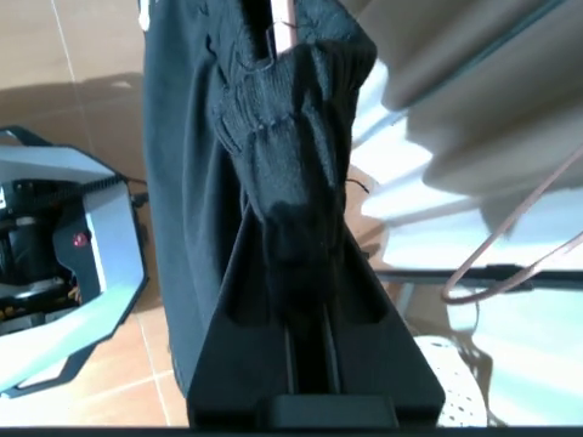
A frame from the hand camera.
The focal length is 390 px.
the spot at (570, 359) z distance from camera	723 millimeters
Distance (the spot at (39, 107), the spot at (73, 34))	251 millimeters
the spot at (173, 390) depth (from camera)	1114 millimeters
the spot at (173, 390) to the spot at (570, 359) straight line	954 millimeters
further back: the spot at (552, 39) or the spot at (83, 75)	The spot at (83, 75)
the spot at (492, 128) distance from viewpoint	801 millimeters
